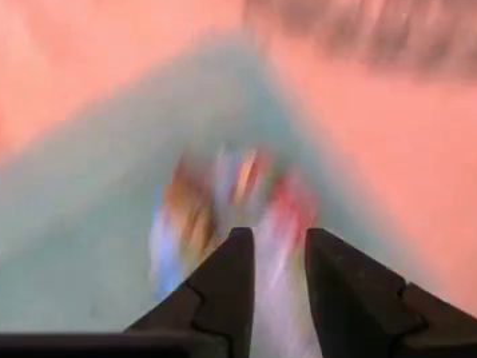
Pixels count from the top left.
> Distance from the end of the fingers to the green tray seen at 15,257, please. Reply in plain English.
The green tray seen at 15,257 is located 16.7 cm from the end effector's fingertips.
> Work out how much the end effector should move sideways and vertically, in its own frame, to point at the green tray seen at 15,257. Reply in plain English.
To center the green tray seen at 15,257 on the tool axis, the gripper moves 12.4 cm left and 6.2 cm down.
